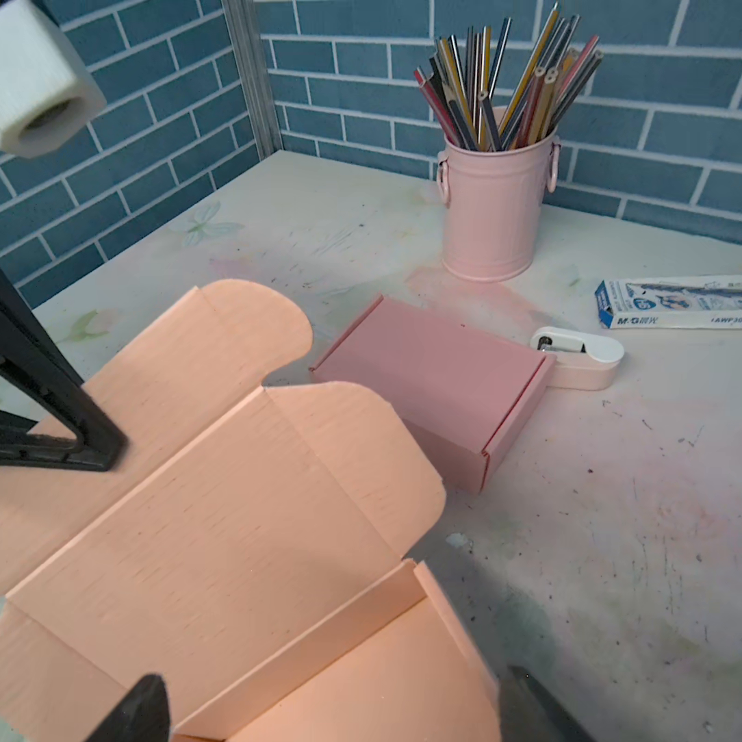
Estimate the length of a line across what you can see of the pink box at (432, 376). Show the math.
Actual size ≈ 15.7 cm
Edges: (352, 323), (518, 432)
Size in pixels = √((518 − 352)² + (432 − 323)²) = 199 px
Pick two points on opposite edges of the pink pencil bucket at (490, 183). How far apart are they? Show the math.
Actual size ≈ 11.4 cm
Edges: (497, 152), (506, 279)
Size in pixels = √((506 − 497)² + (279 − 152)²) = 127 px
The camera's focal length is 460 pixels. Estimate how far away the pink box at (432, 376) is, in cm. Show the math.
Distance = focal length × actual size ÷ size in pixels = 460 × 15.7 ÷ 199 = 36.3 cm
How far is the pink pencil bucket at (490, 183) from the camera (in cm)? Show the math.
Distance = focal length × actual size ÷ size in pixels = 460 × 11.4 ÷ 127 = 41.3 cm
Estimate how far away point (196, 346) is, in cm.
16.6
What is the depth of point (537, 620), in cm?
27.1
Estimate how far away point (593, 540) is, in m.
0.294
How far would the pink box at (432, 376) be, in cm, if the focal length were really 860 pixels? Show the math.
Distance = focal length × actual size ÷ size in pixels = 860 × 15.7 ÷ 199 = 67.8 cm
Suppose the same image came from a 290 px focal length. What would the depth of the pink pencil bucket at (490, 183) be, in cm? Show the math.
Distance = focal length × actual size ÷ size in pixels = 290 × 11.4 ÷ 127 = 26.0 cm
